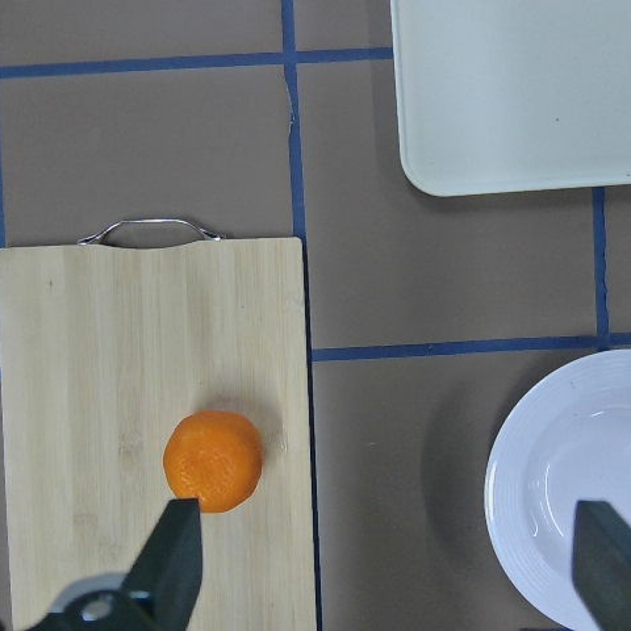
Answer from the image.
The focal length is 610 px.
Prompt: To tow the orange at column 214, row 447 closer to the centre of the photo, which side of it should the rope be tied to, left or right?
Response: right

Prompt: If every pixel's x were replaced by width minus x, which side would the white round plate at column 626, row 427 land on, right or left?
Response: left

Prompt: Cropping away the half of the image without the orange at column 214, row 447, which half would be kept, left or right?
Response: left

